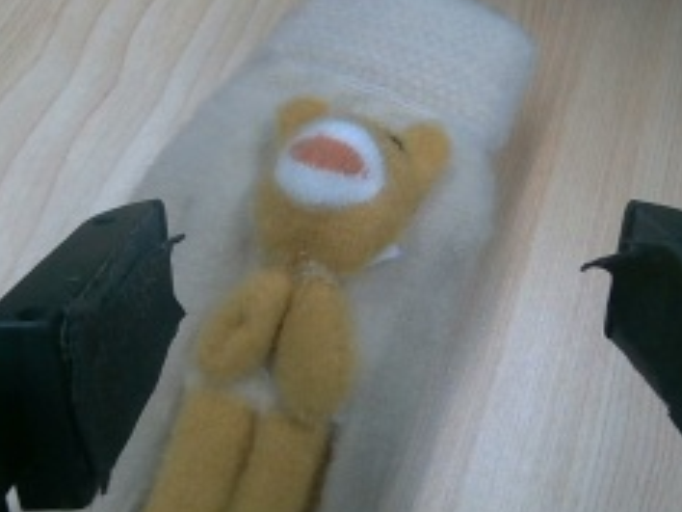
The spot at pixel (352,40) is 0.039 m above the table.
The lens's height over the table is 0.173 m.
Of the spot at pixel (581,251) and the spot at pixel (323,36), the spot at pixel (323,36) is higher.
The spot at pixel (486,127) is 0.038 m above the table.
